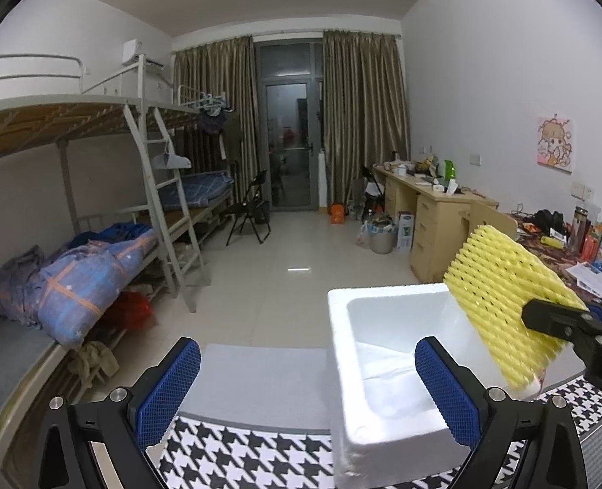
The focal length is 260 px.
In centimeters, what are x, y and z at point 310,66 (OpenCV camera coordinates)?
(11.3, -257.7, 311.1)

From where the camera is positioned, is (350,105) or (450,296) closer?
(450,296)

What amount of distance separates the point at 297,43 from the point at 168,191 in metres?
2.76

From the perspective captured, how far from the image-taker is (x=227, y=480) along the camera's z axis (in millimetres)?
196

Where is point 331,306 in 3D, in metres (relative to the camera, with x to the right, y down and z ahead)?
(0.031, 0.062, 0.254)

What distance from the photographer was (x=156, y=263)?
2.01 m

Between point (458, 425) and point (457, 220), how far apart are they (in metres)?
1.82

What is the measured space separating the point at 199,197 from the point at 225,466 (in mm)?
2925

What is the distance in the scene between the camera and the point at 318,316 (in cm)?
165.1

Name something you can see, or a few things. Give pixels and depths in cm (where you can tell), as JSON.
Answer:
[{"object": "black-and-white houndstooth cloth", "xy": [254, 455], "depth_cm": 23.2}, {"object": "bunk bed", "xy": [161, 205]}, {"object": "box", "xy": [385, 366], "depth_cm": 27.1}, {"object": "sleeve", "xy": [504, 303], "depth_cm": 12.7}]

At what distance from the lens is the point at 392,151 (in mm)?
3343

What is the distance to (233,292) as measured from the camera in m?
1.94

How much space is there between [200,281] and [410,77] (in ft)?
11.80

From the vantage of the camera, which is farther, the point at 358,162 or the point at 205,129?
the point at 358,162

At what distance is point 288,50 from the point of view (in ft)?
9.90

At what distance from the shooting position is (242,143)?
3369 millimetres

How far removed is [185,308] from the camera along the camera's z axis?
1.74 meters

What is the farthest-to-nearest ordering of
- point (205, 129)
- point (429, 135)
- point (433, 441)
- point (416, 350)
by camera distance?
point (429, 135) > point (205, 129) > point (433, 441) > point (416, 350)
